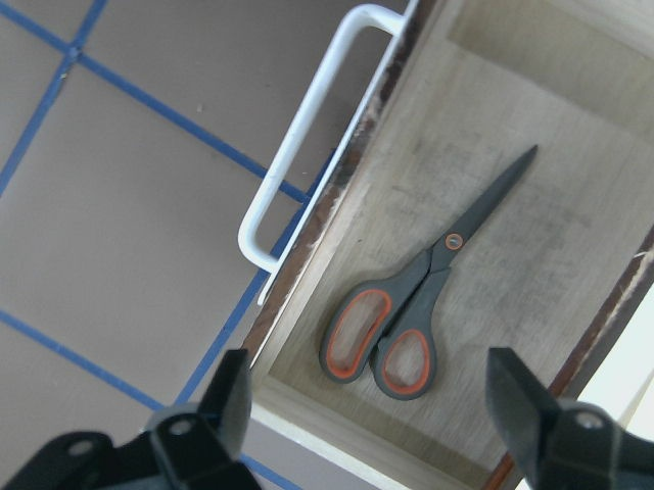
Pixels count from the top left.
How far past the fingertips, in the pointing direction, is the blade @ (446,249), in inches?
6.0 in in the pointing direction.
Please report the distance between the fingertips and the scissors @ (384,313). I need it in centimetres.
14.9 cm.
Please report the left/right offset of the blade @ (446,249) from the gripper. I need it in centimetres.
5.6 cm to the right to line up with the blade @ (446,249).
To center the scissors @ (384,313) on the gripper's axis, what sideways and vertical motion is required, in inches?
The alignment correction needed for the scissors @ (384,313) in the gripper's own frame is 0.7 in to the right and 1.4 in down.
